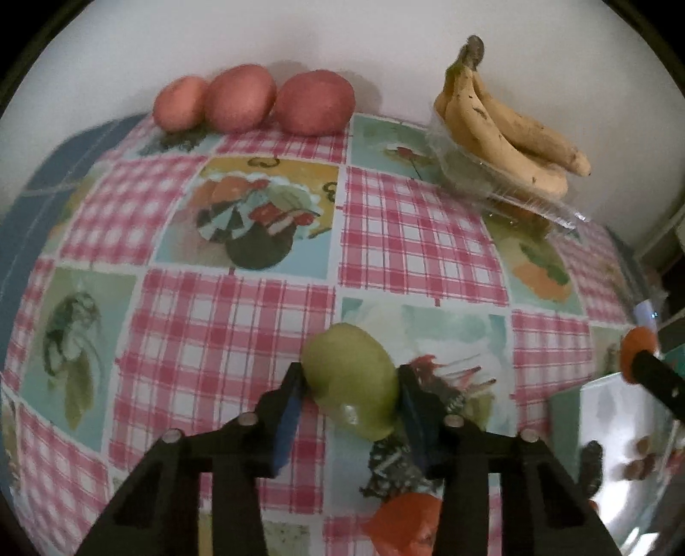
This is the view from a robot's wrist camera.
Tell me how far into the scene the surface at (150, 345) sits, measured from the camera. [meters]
0.116 meters.
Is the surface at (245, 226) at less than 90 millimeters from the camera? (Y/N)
N
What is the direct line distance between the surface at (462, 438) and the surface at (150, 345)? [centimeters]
About 15.5 centimeters.
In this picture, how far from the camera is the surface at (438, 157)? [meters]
Around 0.198 meters.
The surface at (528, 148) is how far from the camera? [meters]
Depth: 0.181 meters.
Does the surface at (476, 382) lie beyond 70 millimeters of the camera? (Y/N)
Y
